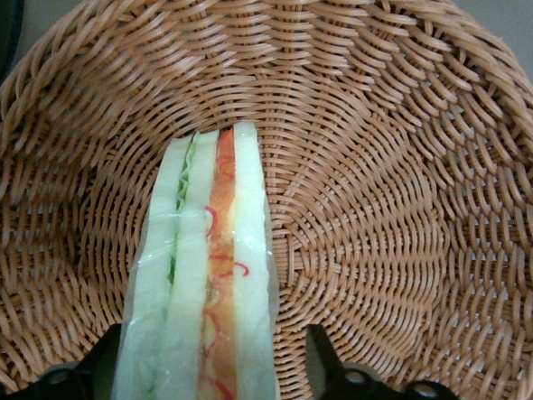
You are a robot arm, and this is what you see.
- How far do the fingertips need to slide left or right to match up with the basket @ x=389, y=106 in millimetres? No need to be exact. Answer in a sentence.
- Measured left/right from the fingertips, the basket sits 92 mm to the right.
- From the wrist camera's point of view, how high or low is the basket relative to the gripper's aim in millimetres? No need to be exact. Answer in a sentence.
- From the hand camera's perspective, the basket is offset from the gripper centerline by 110 mm up.
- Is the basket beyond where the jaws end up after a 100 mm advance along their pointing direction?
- No
